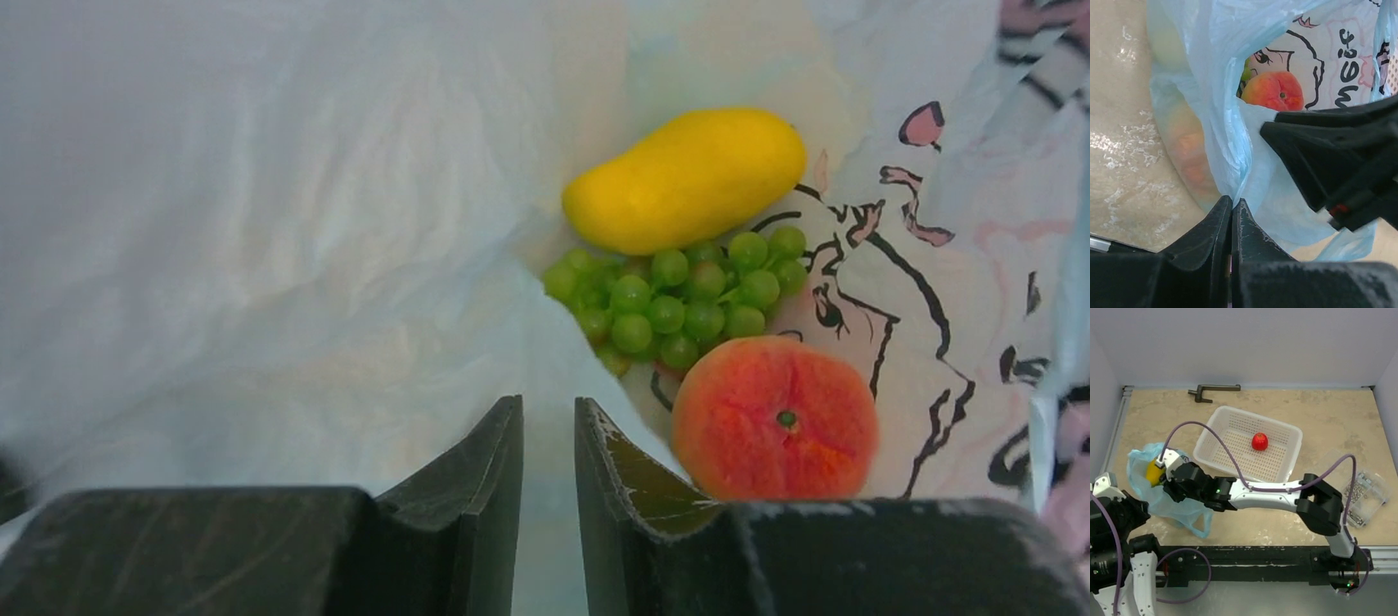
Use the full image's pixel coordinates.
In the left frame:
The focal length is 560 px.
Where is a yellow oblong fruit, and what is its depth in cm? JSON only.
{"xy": [687, 179], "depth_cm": 27.2}
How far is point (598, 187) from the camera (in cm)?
28.2
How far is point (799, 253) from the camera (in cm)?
28.6
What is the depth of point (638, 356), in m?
0.267
